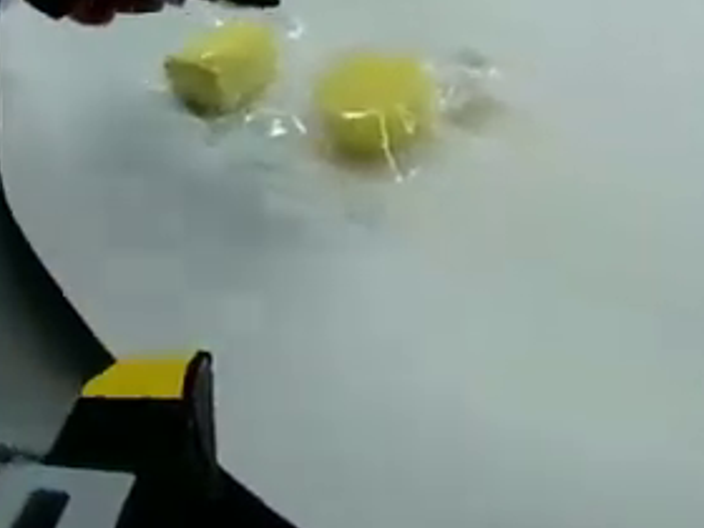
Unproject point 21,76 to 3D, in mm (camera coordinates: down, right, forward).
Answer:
(-214, -476, 608)

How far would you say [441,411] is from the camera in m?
0.24

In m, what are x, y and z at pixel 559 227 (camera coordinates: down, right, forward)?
(-0.018, 0.114, 0.278)

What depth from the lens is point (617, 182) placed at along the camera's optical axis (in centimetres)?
28.4

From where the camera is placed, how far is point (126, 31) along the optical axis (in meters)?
0.60

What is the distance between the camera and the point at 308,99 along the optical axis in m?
0.41

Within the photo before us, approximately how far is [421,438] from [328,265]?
115mm

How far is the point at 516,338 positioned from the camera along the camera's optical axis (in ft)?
0.81

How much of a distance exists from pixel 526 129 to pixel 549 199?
0.215ft

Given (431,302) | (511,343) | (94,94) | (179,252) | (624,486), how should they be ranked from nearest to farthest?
1. (624,486)
2. (511,343)
3. (431,302)
4. (179,252)
5. (94,94)

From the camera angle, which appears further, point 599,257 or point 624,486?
point 599,257

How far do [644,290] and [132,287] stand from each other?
30.1cm

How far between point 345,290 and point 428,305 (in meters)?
0.05

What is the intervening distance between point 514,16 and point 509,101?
0.428ft

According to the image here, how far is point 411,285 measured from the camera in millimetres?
282

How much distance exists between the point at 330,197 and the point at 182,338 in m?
0.13

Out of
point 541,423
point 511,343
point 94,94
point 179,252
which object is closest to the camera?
point 541,423

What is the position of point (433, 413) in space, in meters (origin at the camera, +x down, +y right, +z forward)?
(0.070, 0.034, 0.237)

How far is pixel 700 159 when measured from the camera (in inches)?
10.79

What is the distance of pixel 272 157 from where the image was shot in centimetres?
37.3

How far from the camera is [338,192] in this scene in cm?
33.6

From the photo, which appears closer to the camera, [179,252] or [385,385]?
[385,385]

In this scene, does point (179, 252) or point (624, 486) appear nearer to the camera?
point (624, 486)
